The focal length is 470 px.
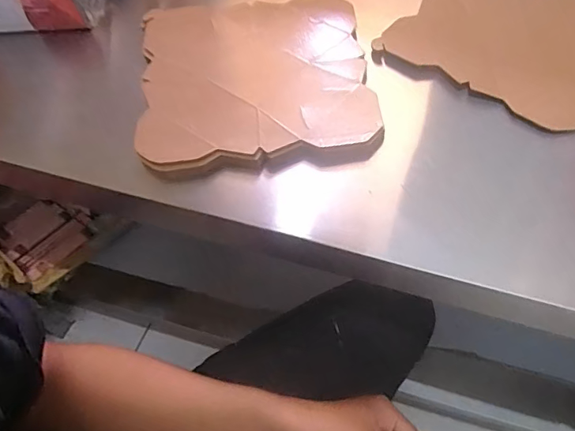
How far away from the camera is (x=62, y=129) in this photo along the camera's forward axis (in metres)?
0.55

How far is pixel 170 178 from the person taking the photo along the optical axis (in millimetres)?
478

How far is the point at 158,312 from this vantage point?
3.713 ft

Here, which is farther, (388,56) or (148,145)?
(388,56)

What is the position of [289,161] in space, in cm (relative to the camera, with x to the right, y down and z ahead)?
(0.4, -5.2, 46.6)

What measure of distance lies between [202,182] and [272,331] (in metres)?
0.22

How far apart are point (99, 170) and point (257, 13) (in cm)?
26.4

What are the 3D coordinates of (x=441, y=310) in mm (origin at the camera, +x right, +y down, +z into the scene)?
(299, 185, 870)

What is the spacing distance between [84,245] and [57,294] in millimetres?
138

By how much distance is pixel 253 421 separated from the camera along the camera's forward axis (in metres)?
0.41

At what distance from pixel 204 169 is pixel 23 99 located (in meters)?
0.27

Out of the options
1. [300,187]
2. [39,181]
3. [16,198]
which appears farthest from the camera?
[16,198]

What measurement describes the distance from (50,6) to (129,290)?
2.220 ft

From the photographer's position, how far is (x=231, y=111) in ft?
1.66

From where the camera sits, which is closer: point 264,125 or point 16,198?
point 264,125

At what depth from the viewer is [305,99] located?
0.50 metres

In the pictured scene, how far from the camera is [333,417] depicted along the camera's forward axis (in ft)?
1.33

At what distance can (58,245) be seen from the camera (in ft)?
3.55

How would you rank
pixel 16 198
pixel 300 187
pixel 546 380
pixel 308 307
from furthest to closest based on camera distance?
pixel 16 198 → pixel 546 380 → pixel 308 307 → pixel 300 187

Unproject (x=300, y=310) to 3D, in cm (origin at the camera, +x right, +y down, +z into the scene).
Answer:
(1.8, 12.2, 59.4)

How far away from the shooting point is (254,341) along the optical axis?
1.901ft

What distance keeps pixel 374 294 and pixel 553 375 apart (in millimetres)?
540
